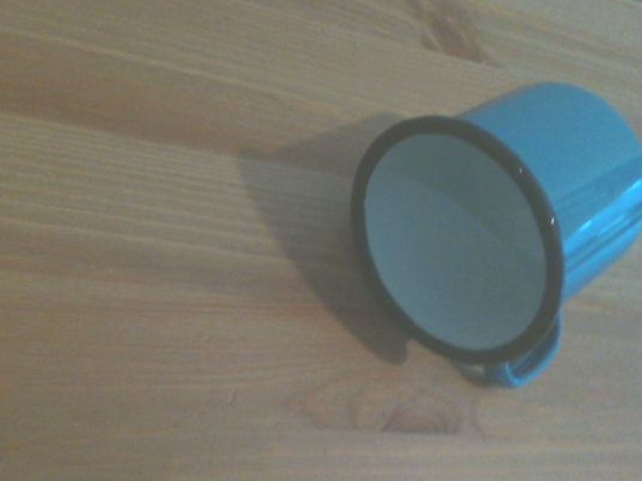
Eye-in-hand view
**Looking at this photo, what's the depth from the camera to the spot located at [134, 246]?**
Approximately 24.6 centimetres.

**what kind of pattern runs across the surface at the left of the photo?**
wood grain streaks

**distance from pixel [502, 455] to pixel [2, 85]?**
Approximately 22.2 centimetres.

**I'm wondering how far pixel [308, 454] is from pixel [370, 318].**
Approximately 5.7 centimetres.

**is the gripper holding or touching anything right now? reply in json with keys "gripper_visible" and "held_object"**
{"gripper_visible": false, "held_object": null}

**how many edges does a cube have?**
twelve edges

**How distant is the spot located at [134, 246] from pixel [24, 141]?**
Approximately 5.0 centimetres.

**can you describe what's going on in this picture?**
a blue mug with a dark rim and a pale inside is lying on its side on a light wooden surface, with its open end facing the camera. it casts a soft shadow to the left, and the rest of the surface in view is empty.

